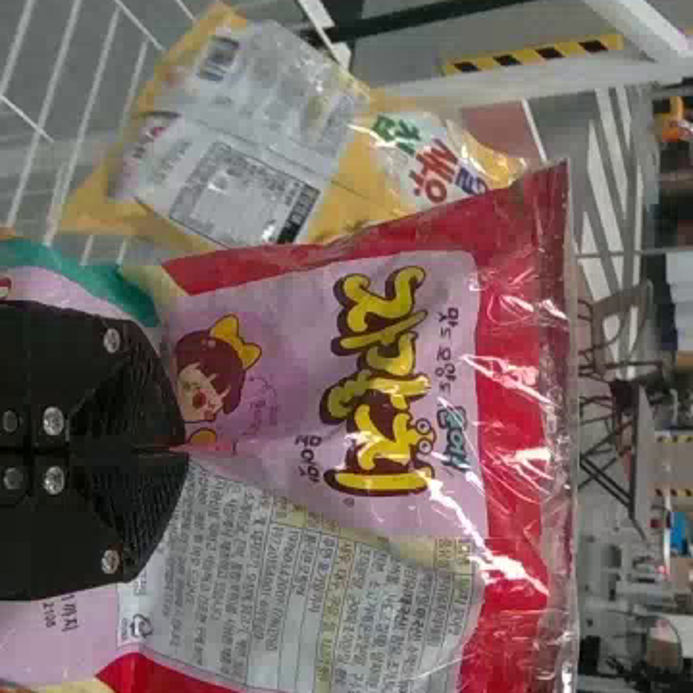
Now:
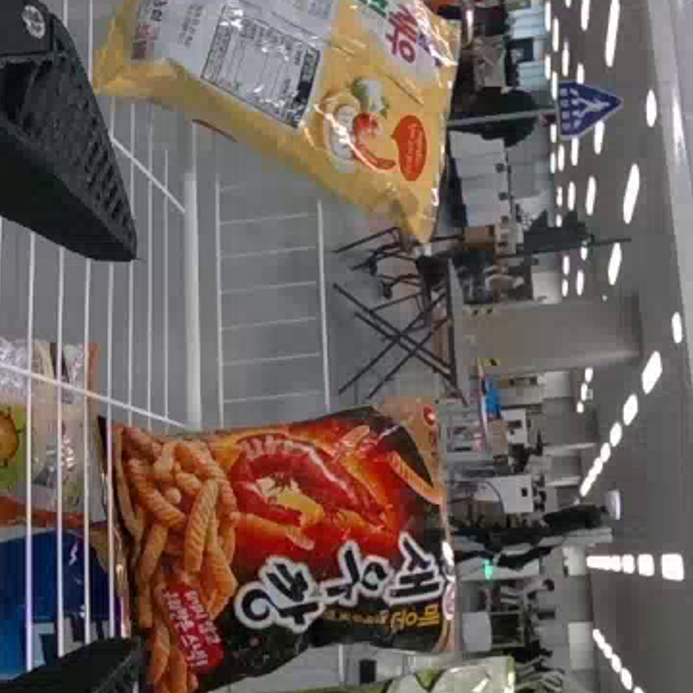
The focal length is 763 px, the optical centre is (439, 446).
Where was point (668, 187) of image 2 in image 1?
out of view
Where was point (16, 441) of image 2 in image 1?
out of view
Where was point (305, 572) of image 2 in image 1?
out of view
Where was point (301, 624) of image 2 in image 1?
out of view
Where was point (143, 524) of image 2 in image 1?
out of view
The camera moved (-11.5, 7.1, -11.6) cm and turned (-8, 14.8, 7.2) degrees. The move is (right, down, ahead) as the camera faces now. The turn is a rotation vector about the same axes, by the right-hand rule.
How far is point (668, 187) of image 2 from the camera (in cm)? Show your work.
In image 1: out of view, so can't triangulate
Depth ≈ 51.3 cm
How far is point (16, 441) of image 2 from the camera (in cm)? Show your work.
In image 1: out of view, so can't triangulate
Depth ≈ 51.6 cm
